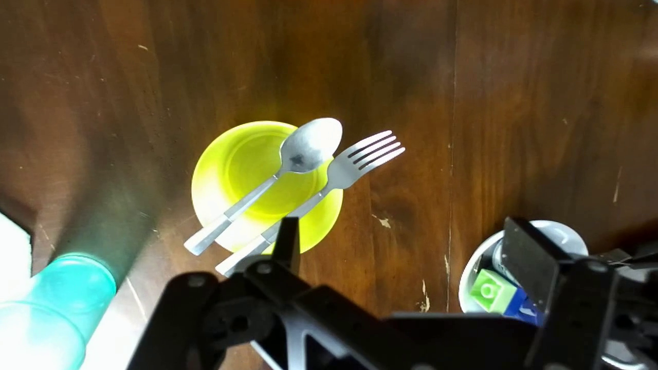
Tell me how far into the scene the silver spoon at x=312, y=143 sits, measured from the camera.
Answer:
approx. 10.8 inches
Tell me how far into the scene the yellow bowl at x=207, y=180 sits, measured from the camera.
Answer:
approx. 12.4 inches
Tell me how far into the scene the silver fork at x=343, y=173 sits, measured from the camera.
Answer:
approx. 11.8 inches
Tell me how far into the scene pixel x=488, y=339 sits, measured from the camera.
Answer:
approx. 3.5 inches
